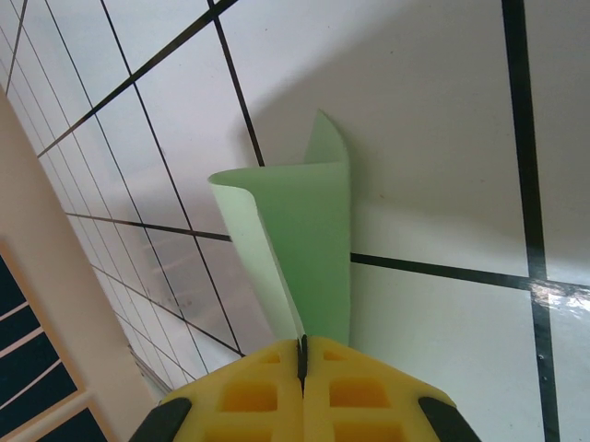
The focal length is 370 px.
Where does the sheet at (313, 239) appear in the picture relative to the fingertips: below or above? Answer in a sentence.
In the picture, the sheet at (313, 239) is above the fingertips.
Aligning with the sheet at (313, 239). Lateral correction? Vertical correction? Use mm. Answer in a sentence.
Relative to where the gripper currently aims, the sheet at (313, 239) lies 4 millimetres right and 17 millimetres up.
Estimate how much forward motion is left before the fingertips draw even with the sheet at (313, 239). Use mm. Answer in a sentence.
Looking down the gripper's axis, the fingertips are behind the sheet at (313, 239) by 32 millimetres.
